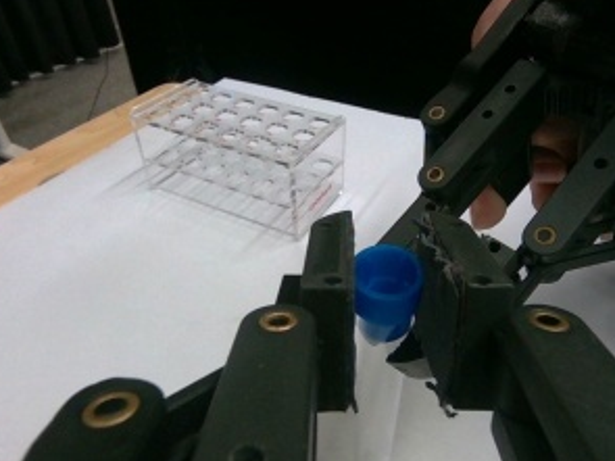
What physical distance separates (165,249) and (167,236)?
15mm

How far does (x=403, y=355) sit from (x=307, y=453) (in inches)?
2.65

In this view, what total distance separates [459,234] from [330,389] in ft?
0.124

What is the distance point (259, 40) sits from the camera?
1191mm

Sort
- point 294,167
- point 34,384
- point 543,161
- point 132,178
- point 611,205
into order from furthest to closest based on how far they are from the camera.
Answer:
point 132,178, point 294,167, point 34,384, point 543,161, point 611,205

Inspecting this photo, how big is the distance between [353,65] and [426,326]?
1017mm

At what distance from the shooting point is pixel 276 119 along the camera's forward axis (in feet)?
1.202

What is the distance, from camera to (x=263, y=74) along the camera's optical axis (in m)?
1.252

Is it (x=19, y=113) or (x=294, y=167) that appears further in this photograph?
(x=19, y=113)

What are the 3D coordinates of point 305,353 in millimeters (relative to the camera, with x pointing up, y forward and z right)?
(-17, 63, 0)

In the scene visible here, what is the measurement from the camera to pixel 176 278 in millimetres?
330

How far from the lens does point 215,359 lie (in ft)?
0.908

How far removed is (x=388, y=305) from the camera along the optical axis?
8.8 centimetres

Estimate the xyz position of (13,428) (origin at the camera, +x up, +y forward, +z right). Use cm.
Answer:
(-10.4, 24.9, -15.4)

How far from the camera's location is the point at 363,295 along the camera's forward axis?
0.090 metres

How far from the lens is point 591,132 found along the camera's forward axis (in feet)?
0.443

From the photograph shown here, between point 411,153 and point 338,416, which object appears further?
point 411,153

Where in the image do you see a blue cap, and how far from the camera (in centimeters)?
(386,284), 9.5 centimeters

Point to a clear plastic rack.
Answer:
[247, 157]
